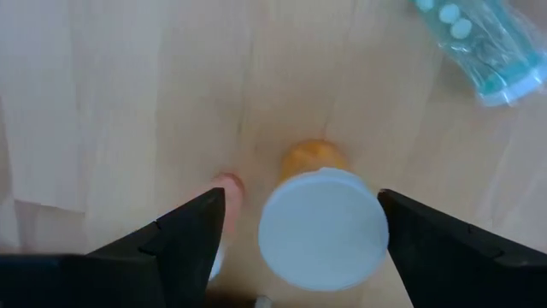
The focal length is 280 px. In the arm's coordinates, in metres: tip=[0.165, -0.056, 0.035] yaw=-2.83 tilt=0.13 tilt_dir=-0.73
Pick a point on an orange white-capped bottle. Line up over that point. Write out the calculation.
Orange white-capped bottle: pixel (320, 226)
Going straight down, the gripper lands at: (301, 205)
Offset right in the picture ≈ 0.007 m
Offset up in the picture ≈ -0.001 m
Picture right, in the arm's axes = (cos(yaw), sin(yaw)) = (cos(-2.83), sin(-2.83)) = (-0.952, -0.307)
Picture up, in the arm's axes = (-sin(yaw), cos(yaw)) = (0.307, -0.952)
Move = offset right × picture right + offset up × picture up = 0.007 × (-0.952, -0.307) + (-0.001) × (0.307, -0.952) = (-0.007, -0.001) m
New position = tip + move = (0.165, -0.056) + (-0.007, -0.001) = (0.158, -0.057) m
Distance to move = √((-0.007)² + (-0.001)²) = 0.007 m
Already lined up (within 0.02 m)? 0.007 < 0.02, so yes
